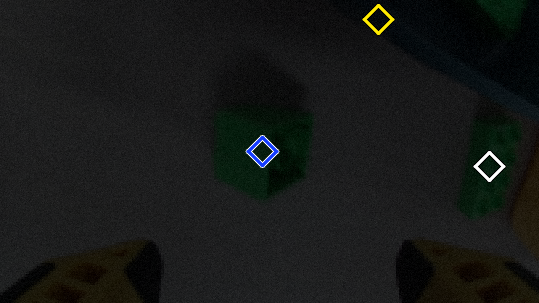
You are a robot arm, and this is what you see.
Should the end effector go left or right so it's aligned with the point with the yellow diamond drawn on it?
right
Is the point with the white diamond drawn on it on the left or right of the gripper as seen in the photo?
right
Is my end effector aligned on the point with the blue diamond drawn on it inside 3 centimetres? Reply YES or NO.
YES
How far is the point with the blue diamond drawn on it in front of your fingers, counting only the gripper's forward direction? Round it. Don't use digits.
four centimetres
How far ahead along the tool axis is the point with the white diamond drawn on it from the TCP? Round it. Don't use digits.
six centimetres
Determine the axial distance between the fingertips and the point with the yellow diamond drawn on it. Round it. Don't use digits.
two centimetres
